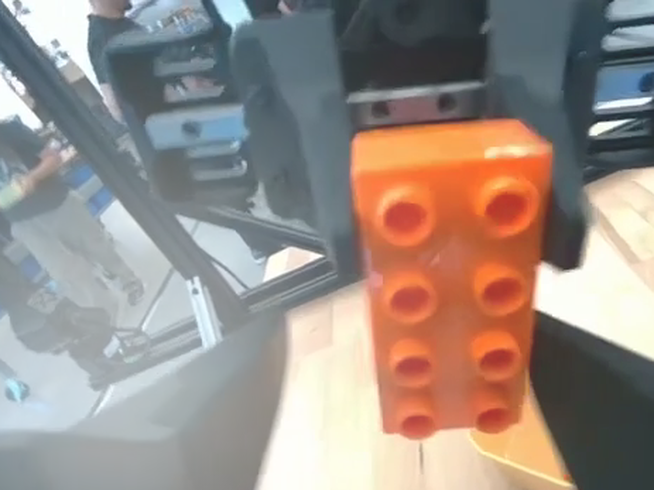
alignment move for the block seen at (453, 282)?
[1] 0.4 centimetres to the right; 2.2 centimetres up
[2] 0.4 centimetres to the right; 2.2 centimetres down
1
